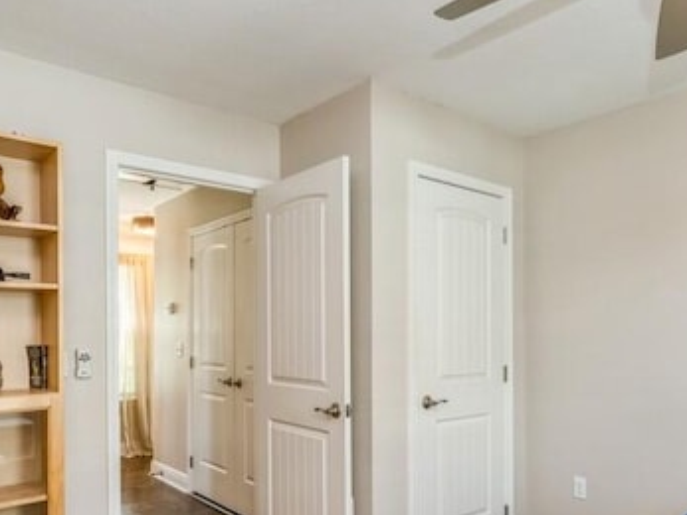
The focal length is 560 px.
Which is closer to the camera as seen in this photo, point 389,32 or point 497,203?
point 389,32

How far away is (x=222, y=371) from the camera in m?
4.12

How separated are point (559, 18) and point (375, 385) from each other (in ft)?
5.56

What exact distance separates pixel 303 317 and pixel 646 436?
6.07 ft

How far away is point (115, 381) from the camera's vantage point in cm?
256

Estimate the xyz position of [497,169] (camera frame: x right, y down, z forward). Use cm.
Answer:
(91, -50, 336)

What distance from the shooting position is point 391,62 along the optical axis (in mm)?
2583

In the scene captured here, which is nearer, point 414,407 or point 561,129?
point 414,407

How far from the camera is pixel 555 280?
3271 mm

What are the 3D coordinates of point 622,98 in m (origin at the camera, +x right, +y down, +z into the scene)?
(1.42, -0.80, 2.94)

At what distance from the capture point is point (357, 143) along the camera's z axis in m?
2.82

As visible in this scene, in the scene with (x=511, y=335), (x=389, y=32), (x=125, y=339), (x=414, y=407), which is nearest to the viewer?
(x=389, y=32)

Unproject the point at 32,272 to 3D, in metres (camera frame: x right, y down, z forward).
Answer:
(-1.35, 0.07, 2.47)

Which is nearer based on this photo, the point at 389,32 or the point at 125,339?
the point at 389,32

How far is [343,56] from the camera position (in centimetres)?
253

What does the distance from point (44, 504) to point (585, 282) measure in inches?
113

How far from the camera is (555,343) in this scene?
10.6 ft

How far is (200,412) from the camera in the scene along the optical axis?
14.3 ft

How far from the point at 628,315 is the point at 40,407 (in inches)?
110

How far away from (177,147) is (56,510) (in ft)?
5.80

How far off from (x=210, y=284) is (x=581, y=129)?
2.76 m

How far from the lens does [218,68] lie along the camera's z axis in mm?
2638

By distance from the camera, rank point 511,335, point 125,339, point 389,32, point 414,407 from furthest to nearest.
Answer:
point 125,339 > point 511,335 > point 414,407 > point 389,32
